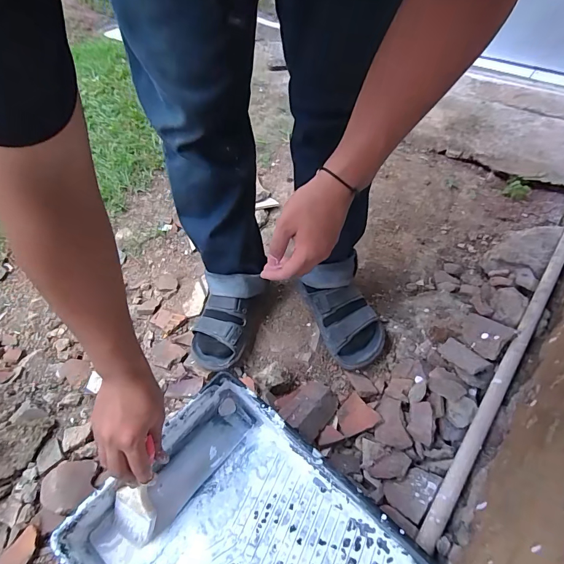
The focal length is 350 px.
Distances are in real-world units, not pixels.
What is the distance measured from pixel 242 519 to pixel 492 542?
0.881 ft

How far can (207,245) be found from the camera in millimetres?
606

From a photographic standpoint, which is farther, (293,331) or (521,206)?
(521,206)

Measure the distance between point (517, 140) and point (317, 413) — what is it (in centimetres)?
102.1

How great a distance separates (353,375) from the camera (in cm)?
65.5

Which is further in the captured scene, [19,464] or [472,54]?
[19,464]

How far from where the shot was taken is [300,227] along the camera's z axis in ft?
1.196

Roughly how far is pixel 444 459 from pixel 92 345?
1.650 ft

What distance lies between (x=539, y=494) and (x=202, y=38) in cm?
58.9

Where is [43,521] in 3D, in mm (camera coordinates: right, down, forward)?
(-320, 321, 418)

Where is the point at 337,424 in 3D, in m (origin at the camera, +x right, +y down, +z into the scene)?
(0.092, 0.243, 0.591)

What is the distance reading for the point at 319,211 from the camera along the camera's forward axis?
14.22 inches

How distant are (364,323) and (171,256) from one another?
0.513 meters

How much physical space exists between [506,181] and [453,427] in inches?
31.34

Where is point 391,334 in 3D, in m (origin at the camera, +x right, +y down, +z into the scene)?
(0.206, 0.105, 0.698)

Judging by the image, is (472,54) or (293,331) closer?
(472,54)

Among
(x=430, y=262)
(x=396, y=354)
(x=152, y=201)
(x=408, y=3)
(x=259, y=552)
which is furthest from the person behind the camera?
(x=152, y=201)

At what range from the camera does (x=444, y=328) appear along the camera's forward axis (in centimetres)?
68.7

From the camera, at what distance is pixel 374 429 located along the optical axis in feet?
1.886

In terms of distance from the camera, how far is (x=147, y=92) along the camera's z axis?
491mm

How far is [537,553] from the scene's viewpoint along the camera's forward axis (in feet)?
0.980

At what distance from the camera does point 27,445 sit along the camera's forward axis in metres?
0.481

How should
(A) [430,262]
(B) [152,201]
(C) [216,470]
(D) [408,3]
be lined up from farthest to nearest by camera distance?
(B) [152,201]
(A) [430,262]
(C) [216,470]
(D) [408,3]
